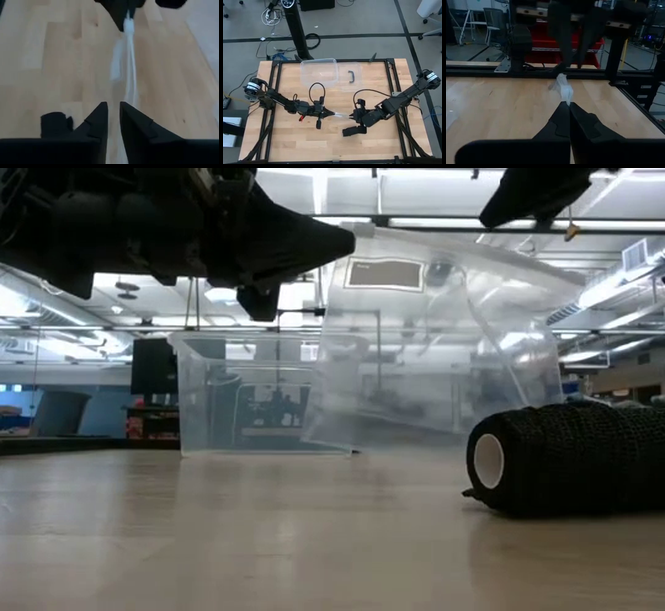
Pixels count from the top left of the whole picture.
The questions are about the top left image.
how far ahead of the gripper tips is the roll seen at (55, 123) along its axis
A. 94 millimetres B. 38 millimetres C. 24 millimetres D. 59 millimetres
A.
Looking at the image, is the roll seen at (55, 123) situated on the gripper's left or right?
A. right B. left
B.
